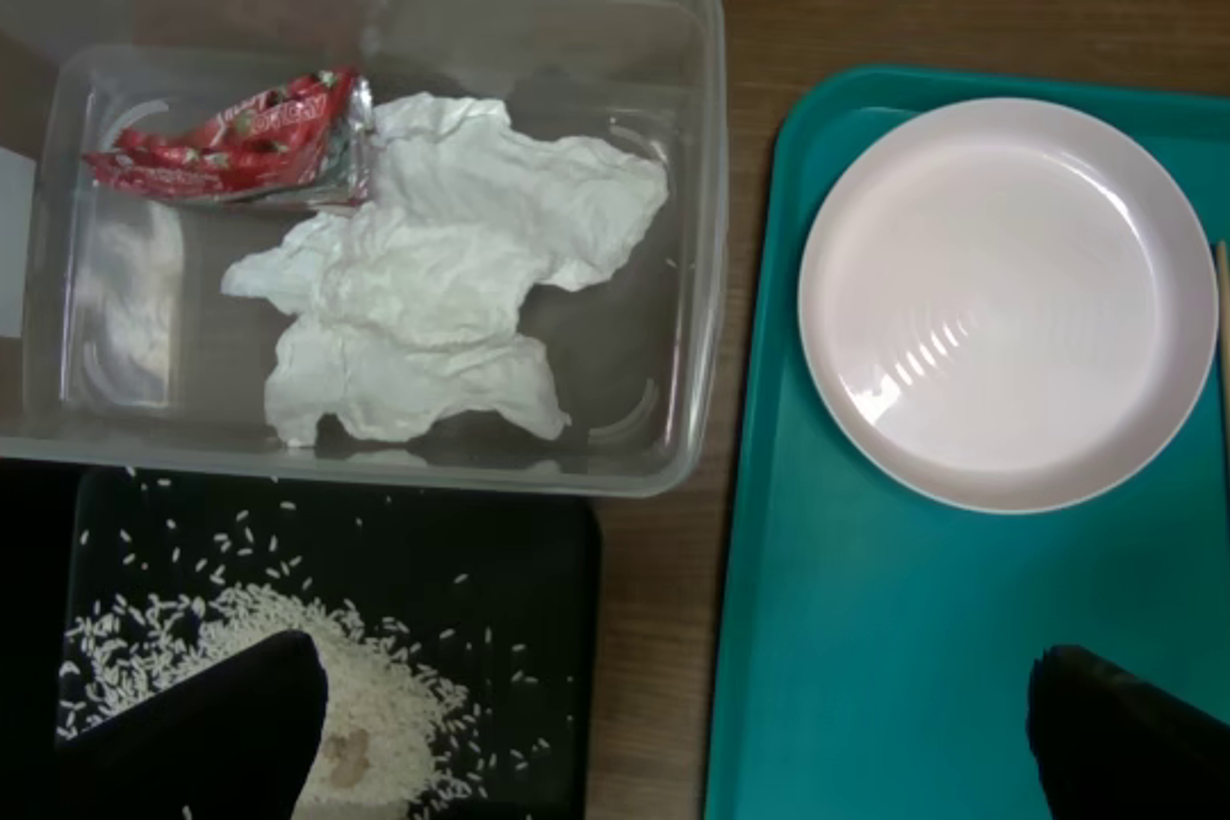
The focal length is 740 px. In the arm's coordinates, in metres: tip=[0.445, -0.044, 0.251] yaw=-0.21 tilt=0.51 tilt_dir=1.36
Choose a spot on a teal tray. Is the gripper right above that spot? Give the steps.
Teal tray: pixel (903, 595)
Going straight down, the gripper lands at: (676, 512)
Offset right in the picture ≈ 0.107 m
Offset up in the picture ≈ -0.037 m
Picture right, in the arm's axes = (cos(yaw), sin(yaw)) = (cos(-0.21), sin(-0.21)) = (0.978, -0.208)
Picture up, in the arm's axes = (-sin(yaw), cos(yaw)) = (0.208, 0.978)
Move = offset right × picture right + offset up × picture up = 0.107 × (0.978, -0.208) + (-0.037) × (0.208, 0.978) = (0.097, -0.058) m
Target = tip + move = (0.445, -0.044) + (0.097, -0.058) = (0.542, -0.102) m
Distance to move = √(0.097² + (-0.058)²) = 0.113 m
Lined up (within 0.02 m)? 0.113 ≥ 0.02, so no
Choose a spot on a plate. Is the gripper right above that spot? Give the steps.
Plate: pixel (1010, 317)
Going straight down, the gripper lands at: (676, 512)
Offset right in the picture ≈ 0.156 m
Offset up in the picture ≈ 0.094 m
Picture right, in the arm's axes = (cos(yaw), sin(yaw)) = (cos(-0.21), sin(-0.21)) = (0.978, -0.208)
Picture up, in the arm's axes = (-sin(yaw), cos(yaw)) = (0.208, 0.978)
Move = offset right × picture right + offset up × picture up = 0.156 × (0.978, -0.208) + 0.094 × (0.208, 0.978) = (0.172, 0.059) m
Target = tip + move = (0.445, -0.044) + (0.172, 0.059) = (0.617, 0.015) m
Distance to move = √(0.172² + 0.059²) = 0.182 m
Lined up (within 0.02 m)? 0.182 ≥ 0.02, so no
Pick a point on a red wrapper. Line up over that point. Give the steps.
Red wrapper: pixel (276, 151)
Going straight down, the gripper lands at: (676, 512)
Offset right in the picture ≈ -0.174 m
Offset up in the picture ≈ 0.156 m
Picture right, in the arm's axes = (cos(yaw), sin(yaw)) = (cos(-0.21), sin(-0.21)) = (0.978, -0.208)
Picture up, in the arm's axes = (-sin(yaw), cos(yaw)) = (0.208, 0.978)
Move = offset right × picture right + offset up × picture up = -0.174 × (0.978, -0.208) + 0.156 × (0.208, 0.978) = (-0.138, 0.189) m
Target = tip + move = (0.445, -0.044) + (-0.138, 0.189) = (0.307, 0.145) m
Distance to move = √((-0.138)² + 0.189²) = 0.234 m
Lined up before moving (within 0.02 m)? 0.234 ≥ 0.02, so no
